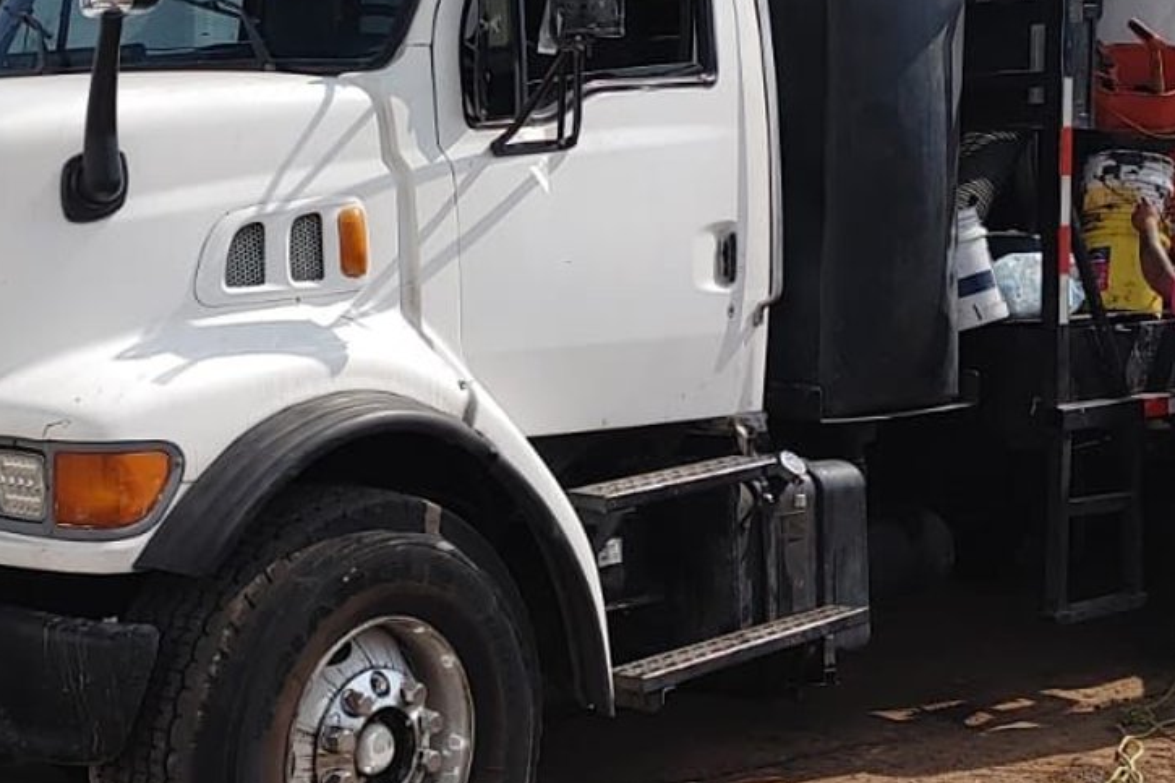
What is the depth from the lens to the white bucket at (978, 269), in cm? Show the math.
Edge pixels: (958, 205), (992, 325)
Real size across the line of sight ~ 38.7 cm
Apparent size = sqrt((992 - 958)**2 + (325 - 205)**2) = 125 px
Focal length ~ 2330 px
Distance = focal length * real size / apparent size = 2330 * 38.7 / 125 = 721.4 cm
